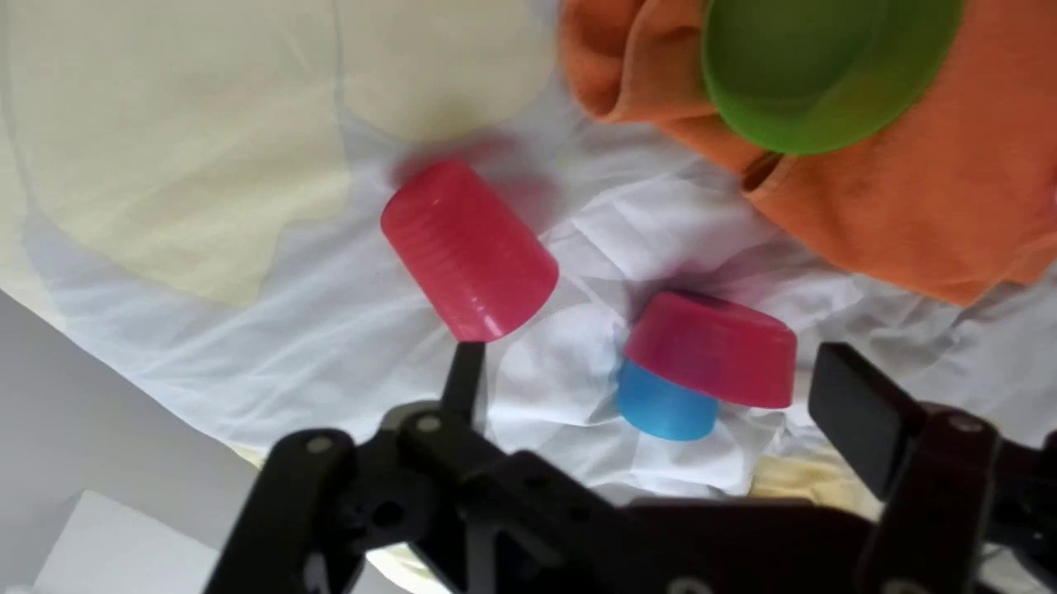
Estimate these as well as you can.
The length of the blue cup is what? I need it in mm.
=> 70 mm
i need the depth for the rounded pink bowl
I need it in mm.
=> 375 mm
